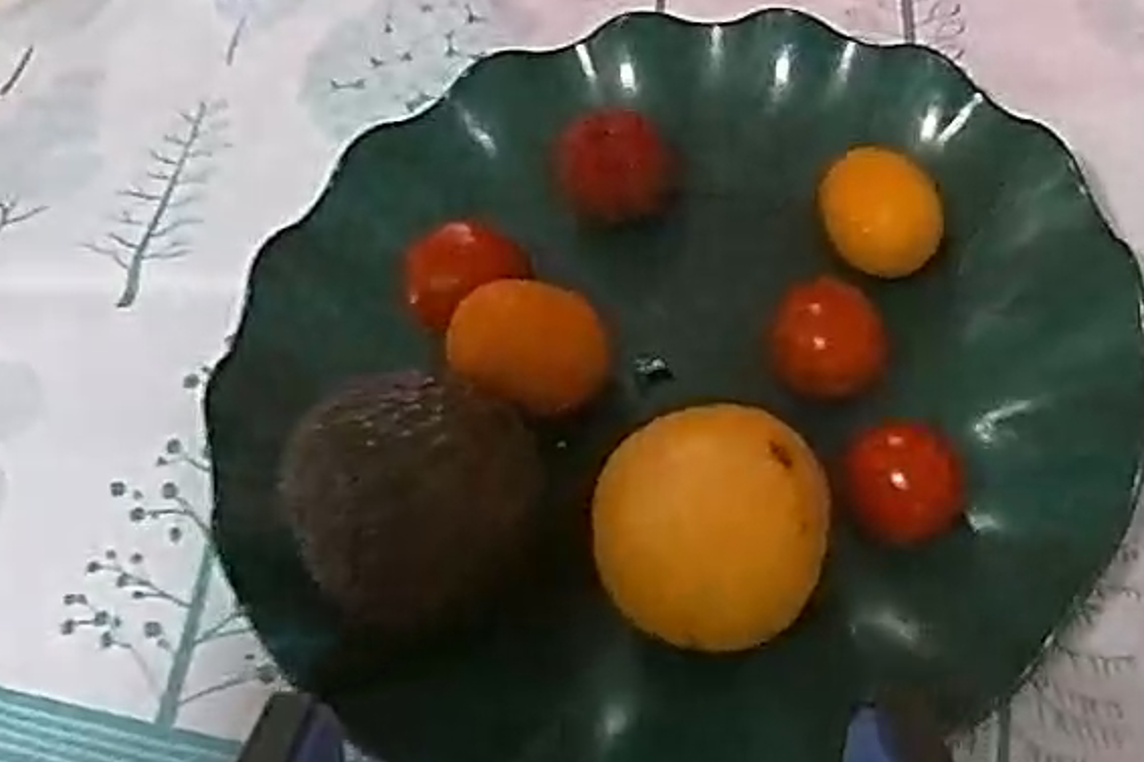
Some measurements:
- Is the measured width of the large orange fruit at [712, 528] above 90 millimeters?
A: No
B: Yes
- A
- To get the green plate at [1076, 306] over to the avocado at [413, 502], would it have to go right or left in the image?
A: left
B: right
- A
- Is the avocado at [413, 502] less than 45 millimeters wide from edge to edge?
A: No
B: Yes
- A
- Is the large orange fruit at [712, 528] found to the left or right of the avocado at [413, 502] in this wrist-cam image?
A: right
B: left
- A
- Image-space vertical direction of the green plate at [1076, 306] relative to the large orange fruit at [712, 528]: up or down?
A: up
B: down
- A
